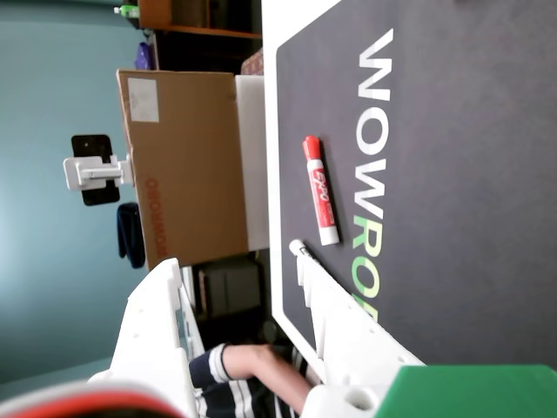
(1) Along the viewing direction, how far away is the spot at pixel 364,34, in cm? Digits only.
Solution: 17.9
(2) Which is closer to the camera if you compare the spot at pixel 210,102 and the spot at pixel 456,229?
Solution: spot at pixel 456,229
(3) Let me know whether the spot at pixel 338,276 is farther from the camera than 18 cm.
Solution: yes
(4) dist the spot at pixel 363,116 to the spot at pixel 210,102, in cm? Digits only.
Solution: 32.0
(5) I want the one farther from the camera, the spot at pixel 412,320 or the spot at pixel 350,187.
Solution: spot at pixel 350,187
(6) Give the depth of the spot at pixel 363,116 relative to the camera. (Unit: cm) Digits only.
Solution: 19.5
